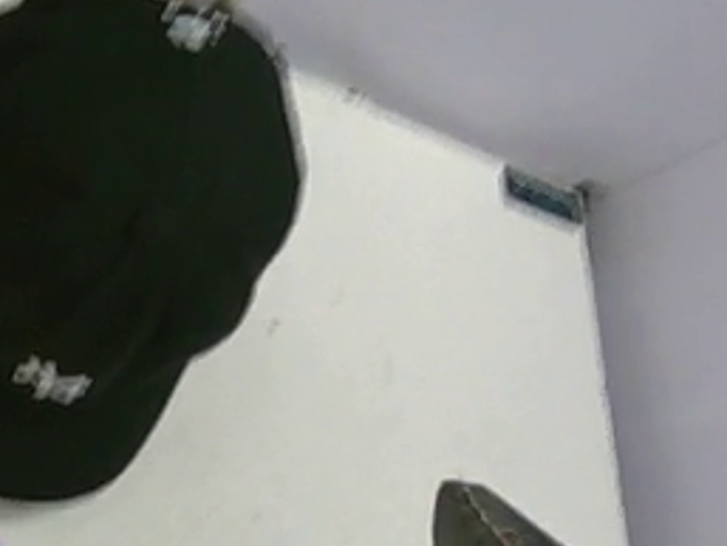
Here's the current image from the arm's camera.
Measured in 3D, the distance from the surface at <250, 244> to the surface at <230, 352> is 0.274 meters.
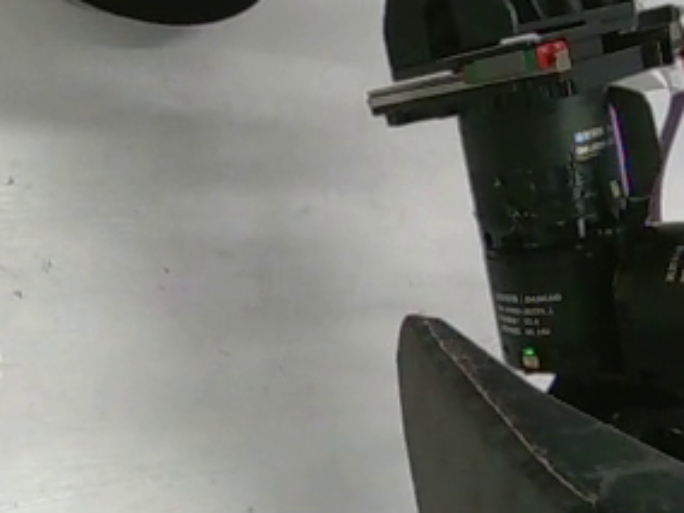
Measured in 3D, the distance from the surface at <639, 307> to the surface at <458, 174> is 0.298 meters.
